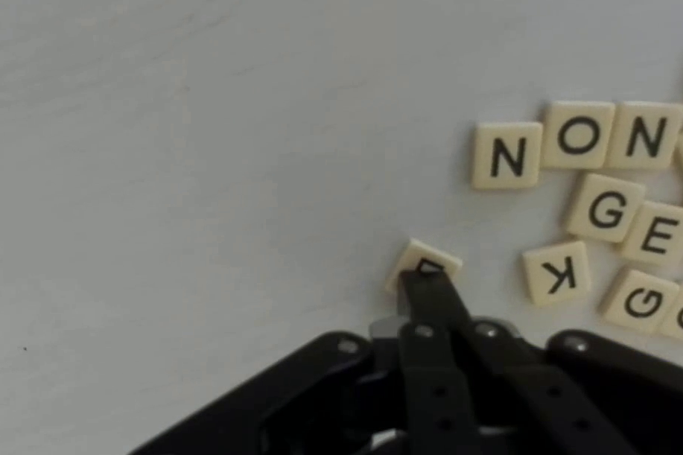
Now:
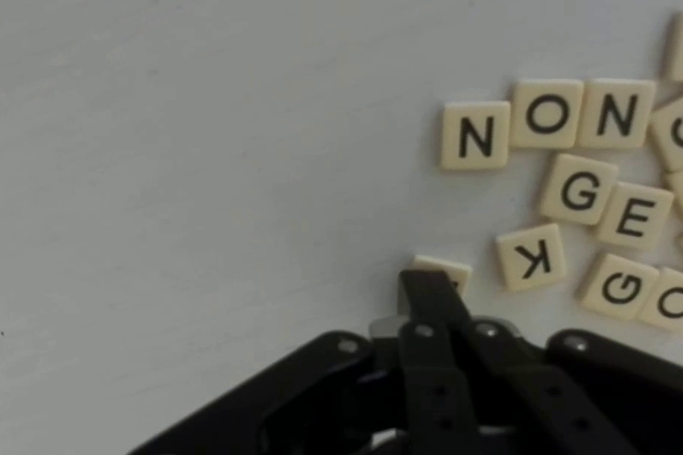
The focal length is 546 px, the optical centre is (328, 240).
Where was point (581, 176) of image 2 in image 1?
[609, 196]
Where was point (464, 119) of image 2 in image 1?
[497, 140]
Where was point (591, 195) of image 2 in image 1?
[617, 214]
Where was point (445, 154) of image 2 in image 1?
[477, 173]
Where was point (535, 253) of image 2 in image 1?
[562, 269]
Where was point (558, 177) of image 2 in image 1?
[586, 196]
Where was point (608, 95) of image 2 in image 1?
[639, 118]
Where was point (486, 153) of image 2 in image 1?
[518, 173]
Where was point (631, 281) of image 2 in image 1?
[652, 296]
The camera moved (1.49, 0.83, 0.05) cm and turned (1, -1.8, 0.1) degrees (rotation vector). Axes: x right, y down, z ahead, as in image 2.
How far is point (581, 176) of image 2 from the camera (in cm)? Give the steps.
Match in image 1: (609, 196)
Lens distortion: small
Without the rotation = (609, 196) rotated by (-1, 1.8, -0.1) degrees = (631, 204)
Parallax in x = 631 - 581 = 50 px
Pixels from centre = 631 - 328 = 303 px
Depth = (focal length * move right - pixels from centre * move ahead) / parallax = (546 * 1.49 - 303 * 0.05) / 50 = (813.54 - 15.15) / 50 = 798.39 / 50 = 16.0 cm
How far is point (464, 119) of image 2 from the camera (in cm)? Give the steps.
Match in image 1: (497, 140)
Lens distortion: small
Without the rotation = (497, 140) rotated by (-1, 1.8, -0.1) degrees = (515, 149)
Parallax in x = 515 - 464 = 51 px
Pixels from centre = 515 - 328 = 187 px
Depth = (focal length * move right - pixels from centre * move ahead) / parallax = (546 * 1.49 - 187 * 0.05) / 51 = (813.54 - 9.35) / 51 = 804.19 / 51 = 15.8 cm
